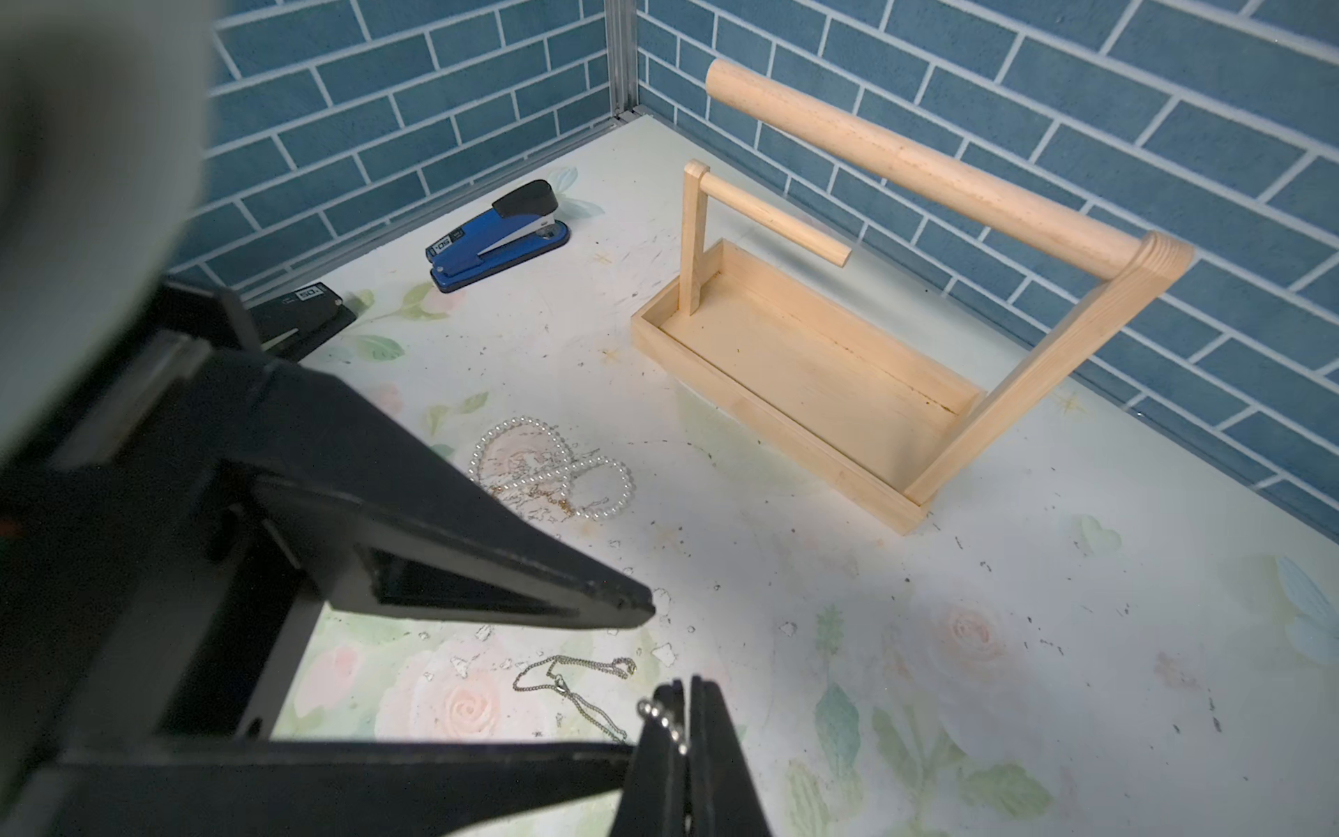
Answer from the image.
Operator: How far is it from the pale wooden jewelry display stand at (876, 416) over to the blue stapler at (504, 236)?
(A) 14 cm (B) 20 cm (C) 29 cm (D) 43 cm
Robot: (D)
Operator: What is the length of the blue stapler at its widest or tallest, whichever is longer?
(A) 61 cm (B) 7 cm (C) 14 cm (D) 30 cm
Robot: (C)
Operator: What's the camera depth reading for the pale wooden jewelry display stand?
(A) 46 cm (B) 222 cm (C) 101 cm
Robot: (A)
